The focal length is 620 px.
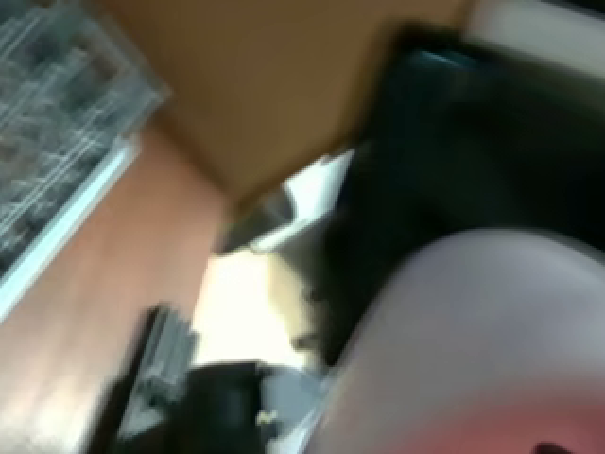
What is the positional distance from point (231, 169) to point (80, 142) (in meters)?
0.315

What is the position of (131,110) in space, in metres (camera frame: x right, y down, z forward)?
(-0.204, -0.137, 0.718)

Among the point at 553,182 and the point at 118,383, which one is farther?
the point at 118,383

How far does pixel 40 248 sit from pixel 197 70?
0.399 metres

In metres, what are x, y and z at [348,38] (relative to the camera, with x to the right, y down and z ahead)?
(0.057, -0.242, 0.819)

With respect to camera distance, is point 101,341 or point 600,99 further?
point 101,341

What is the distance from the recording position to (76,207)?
60.1cm

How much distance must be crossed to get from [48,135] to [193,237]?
0.246 meters

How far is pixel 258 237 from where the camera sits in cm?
260.4

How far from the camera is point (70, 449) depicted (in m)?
0.478

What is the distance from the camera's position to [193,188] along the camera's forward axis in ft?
2.879

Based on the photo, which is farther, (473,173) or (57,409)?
(57,409)

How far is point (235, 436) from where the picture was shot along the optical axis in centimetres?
40.8

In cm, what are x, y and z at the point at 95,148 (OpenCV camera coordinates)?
(-23.4, -8.8, 67.7)

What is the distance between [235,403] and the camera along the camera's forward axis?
16.59 inches

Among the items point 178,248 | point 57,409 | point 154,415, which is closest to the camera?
point 57,409

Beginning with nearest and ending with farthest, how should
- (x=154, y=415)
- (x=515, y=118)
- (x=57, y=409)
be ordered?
1. (x=515, y=118)
2. (x=57, y=409)
3. (x=154, y=415)

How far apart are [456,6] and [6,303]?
62.8 centimetres

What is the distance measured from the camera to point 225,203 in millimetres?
933

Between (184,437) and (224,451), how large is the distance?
0.038 meters

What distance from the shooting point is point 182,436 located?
430mm

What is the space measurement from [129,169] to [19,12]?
215 millimetres

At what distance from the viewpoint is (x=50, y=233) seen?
1.813 ft
